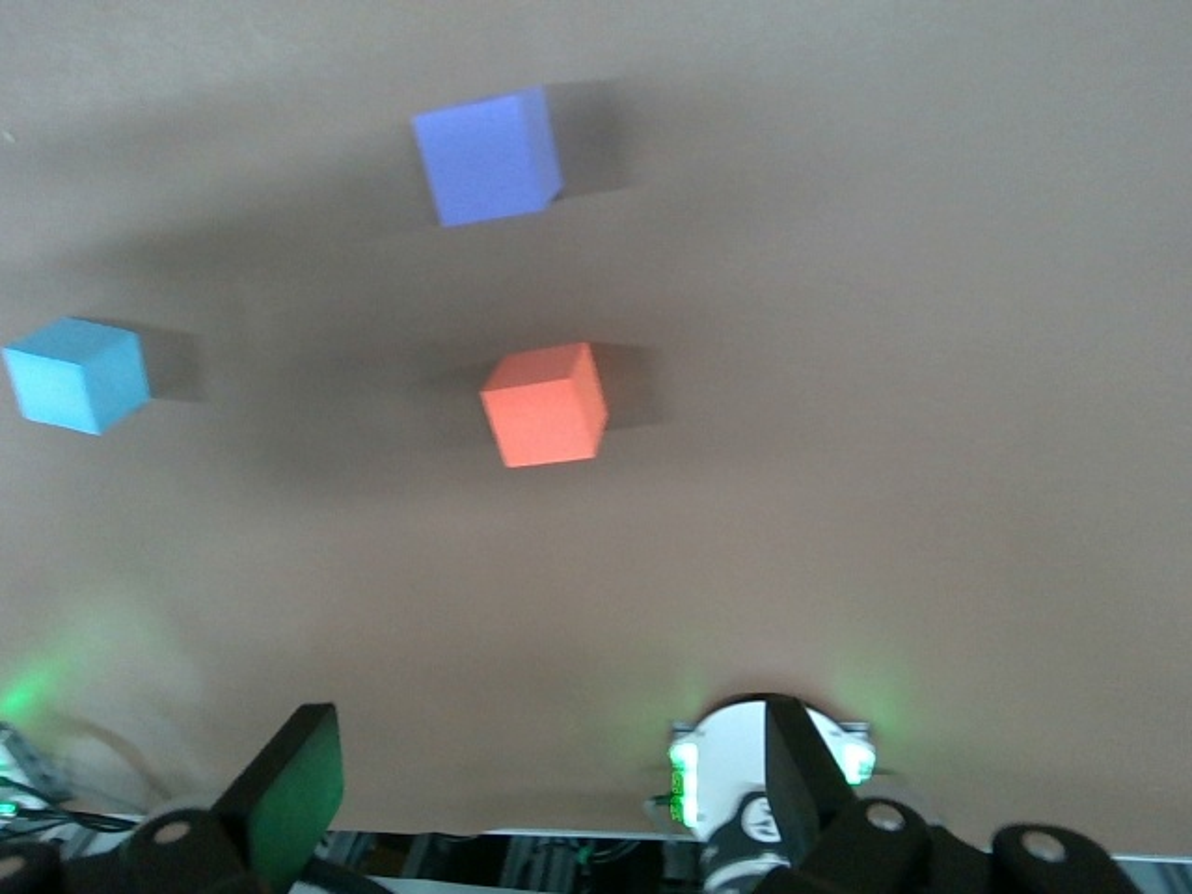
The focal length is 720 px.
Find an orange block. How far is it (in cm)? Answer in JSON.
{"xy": [544, 399], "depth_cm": 46.6}
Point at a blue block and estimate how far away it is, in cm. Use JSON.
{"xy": [490, 159], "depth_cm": 38.8}
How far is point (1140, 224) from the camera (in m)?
0.410
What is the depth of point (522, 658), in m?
0.691
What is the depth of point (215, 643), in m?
0.755
